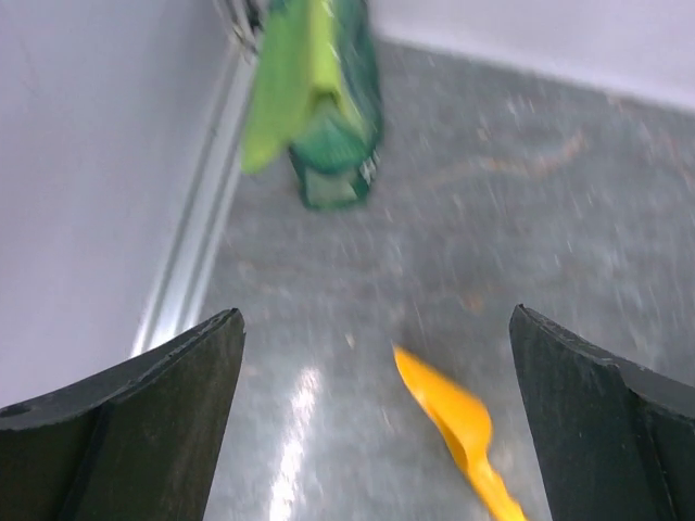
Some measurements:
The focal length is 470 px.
is the camera less than 42 inches away from the spot at pixel [235, 474]
(yes/no)
Yes
How far from the camera would you say the bag at [323, 98] is? In inches, please.
11.1 inches
So is the spot at pixel [115, 200] further from the camera than 34 inches, would you say? (yes/no)
No
I'm trying to figure out if the spot at pixel [51, 322] or the spot at pixel [560, 155] is closer to the camera. Which?
The spot at pixel [51, 322]
how far apart the spot at pixel [235, 474] and the spot at pixel [207, 480]
In inches, please.
13.8 inches
How much distance separates the camera from the spot at pixel [4, 367]? In inches, please.
13.2 inches
Estimate how far from the lens the spot at pixel [177, 215] is. In inches, please.
20.2 inches
